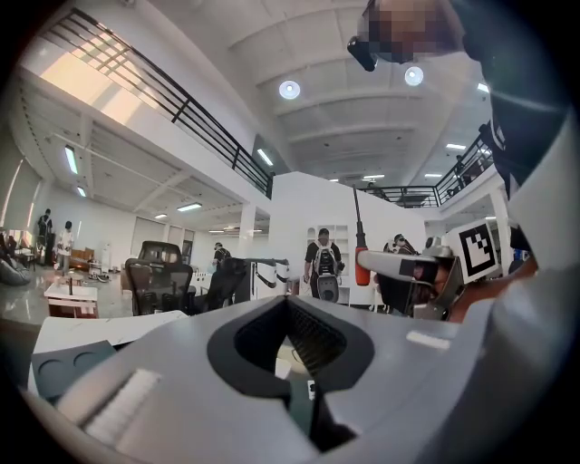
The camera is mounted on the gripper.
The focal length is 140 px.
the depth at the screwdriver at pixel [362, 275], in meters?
0.179 m
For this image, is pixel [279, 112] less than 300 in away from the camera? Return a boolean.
true
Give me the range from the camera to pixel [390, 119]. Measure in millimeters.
3465 mm
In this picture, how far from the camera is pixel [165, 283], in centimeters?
81.1 cm
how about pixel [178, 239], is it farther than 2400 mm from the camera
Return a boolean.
true
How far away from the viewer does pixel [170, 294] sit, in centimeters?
84.8 cm
